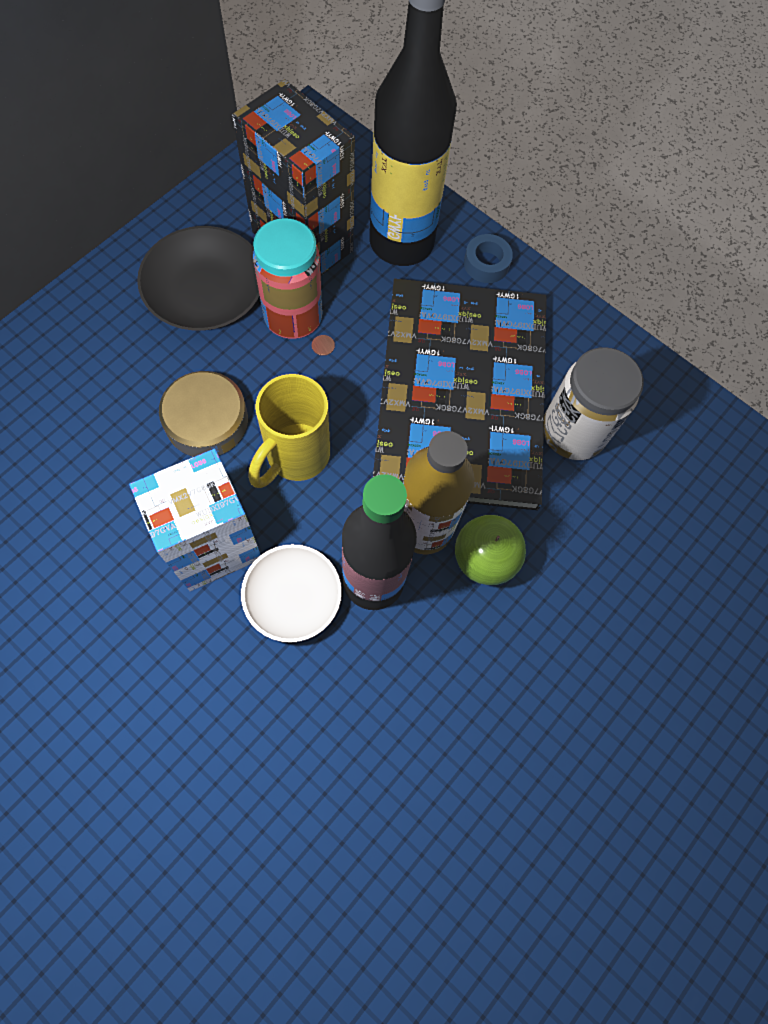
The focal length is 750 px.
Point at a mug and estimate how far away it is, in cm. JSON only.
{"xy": [291, 415], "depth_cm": 75.7}
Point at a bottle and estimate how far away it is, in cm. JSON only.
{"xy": [378, 545], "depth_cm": 56.2}
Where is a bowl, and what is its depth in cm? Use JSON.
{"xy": [291, 593], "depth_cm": 71.6}
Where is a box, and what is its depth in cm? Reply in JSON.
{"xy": [196, 520], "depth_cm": 60.2}
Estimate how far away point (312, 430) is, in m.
0.669
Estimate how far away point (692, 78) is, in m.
2.184
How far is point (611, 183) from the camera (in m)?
2.037
